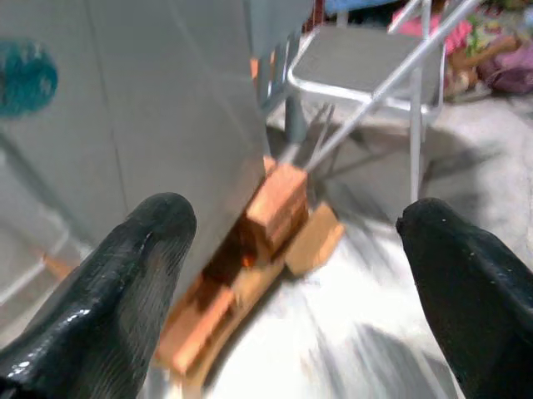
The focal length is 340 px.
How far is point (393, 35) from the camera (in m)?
0.898
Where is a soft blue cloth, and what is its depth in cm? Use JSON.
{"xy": [28, 72], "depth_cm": 29.9}
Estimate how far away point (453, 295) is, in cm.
7.5
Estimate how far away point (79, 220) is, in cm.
40.0
